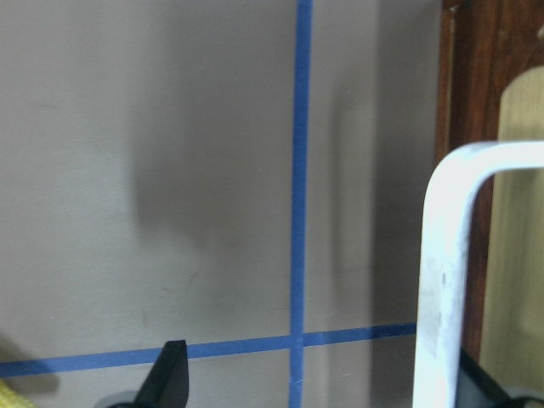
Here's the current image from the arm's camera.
Tell me the sideways offset of the handle at (441, 271) relative to the end effector. Give it in millimetres. Just the number. Positive means left. -45
Compute the depth of the handle at (441, 271) in camera coordinates. Give it in millimetres. Just the number. 136
